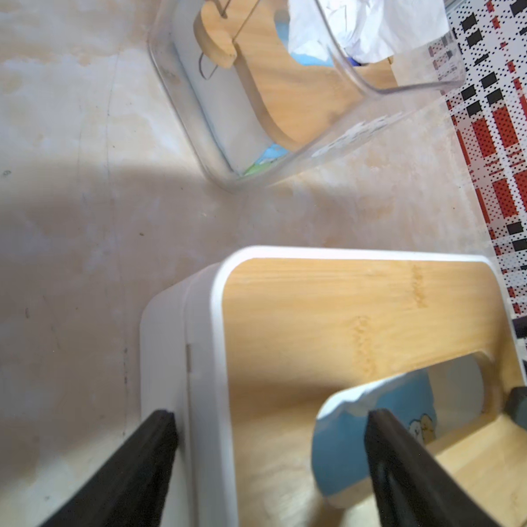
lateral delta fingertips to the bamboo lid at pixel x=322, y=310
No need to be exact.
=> 2 cm to the right
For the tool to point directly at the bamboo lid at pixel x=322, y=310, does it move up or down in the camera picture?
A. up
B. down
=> A. up
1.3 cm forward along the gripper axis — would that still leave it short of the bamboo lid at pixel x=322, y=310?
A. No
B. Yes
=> B. Yes
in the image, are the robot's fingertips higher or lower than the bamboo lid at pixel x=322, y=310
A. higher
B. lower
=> B. lower
